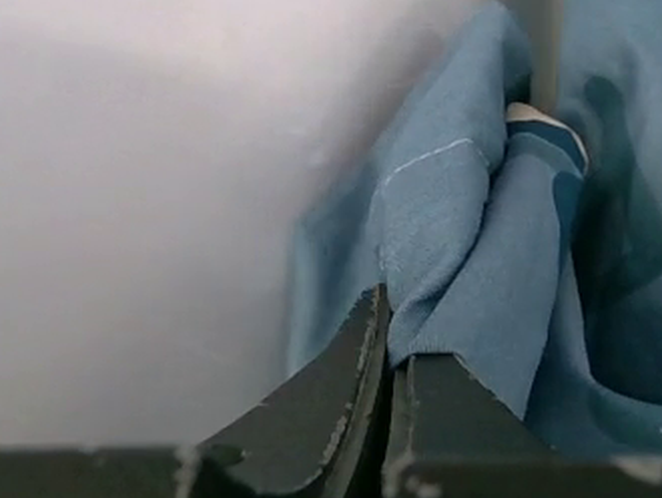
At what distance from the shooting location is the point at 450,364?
103 mm

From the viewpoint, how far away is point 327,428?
8.3cm

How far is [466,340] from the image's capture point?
0.122 m

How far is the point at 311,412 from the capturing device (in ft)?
0.290

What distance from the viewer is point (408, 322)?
0.398 ft

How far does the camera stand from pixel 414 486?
0.106ft

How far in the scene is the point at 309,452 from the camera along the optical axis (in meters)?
0.076
